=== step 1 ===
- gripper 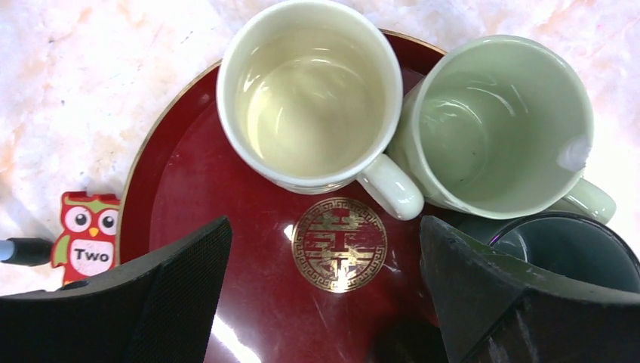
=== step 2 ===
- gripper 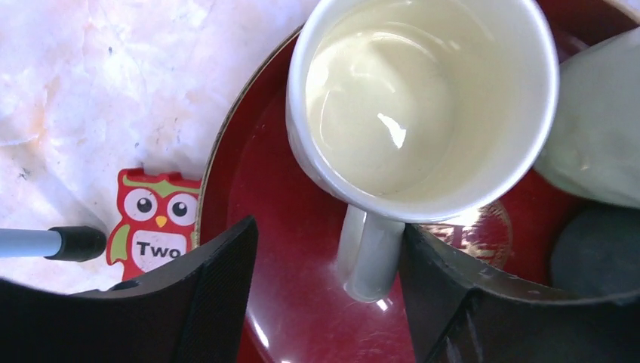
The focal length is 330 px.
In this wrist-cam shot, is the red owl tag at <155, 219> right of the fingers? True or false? false
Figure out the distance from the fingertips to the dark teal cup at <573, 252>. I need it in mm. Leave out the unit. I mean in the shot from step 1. 147
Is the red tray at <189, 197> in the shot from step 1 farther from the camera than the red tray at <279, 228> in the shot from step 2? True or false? true
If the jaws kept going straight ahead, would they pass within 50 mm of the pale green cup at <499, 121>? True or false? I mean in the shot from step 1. false
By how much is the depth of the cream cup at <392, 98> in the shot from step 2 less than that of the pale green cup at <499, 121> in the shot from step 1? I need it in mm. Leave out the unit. 71
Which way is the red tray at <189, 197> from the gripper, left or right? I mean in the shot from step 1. left
